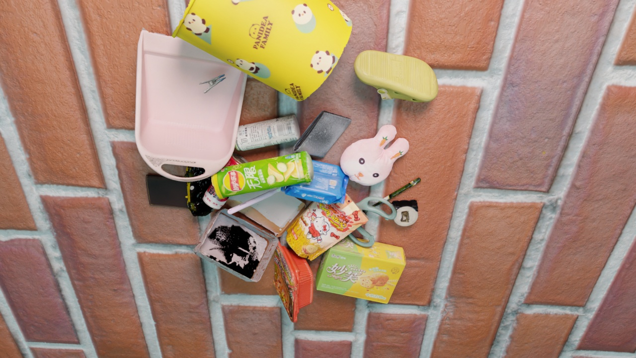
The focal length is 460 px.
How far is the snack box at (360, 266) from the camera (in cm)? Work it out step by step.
Edges: (321, 261), (400, 276)
Physical size across the view: about 21.8 cm
Size in pixels = sqrt((400 - 321)^2 + (276 - 261)^2) = 80 px
Depth = focal length * physical size / size in pixels = 460 * 21.8 / 80 = 125.3 cm
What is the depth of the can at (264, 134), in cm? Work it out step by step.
Edges: (236, 140), (299, 126)
Physical size across the view: about 14.6 cm
Size in pixels = sqrt((299 - 236)^2 + (140 - 126)^2) = 65 px
Depth = focal length * physical size / size in pixels = 460 * 14.6 / 65 = 103.3 cm
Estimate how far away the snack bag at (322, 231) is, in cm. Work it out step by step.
Edges: (289, 246), (354, 201)
Physical size across the view: about 19.8 cm
Size in pixels = sqrt((354 - 289)^2 + (246 - 201)^2) = 79 px
Depth = focal length * physical size / size in pixels = 460 * 19.8 / 79 = 115.3 cm
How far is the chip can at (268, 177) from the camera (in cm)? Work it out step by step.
Edges: (211, 184), (312, 166)
Physical size across the view: about 22.8 cm
Size in pixels = sqrt((312 - 211)^2 + (184 - 166)^2) = 103 px
Depth = focal length * physical size / size in pixels = 460 * 22.8 / 103 = 101.8 cm
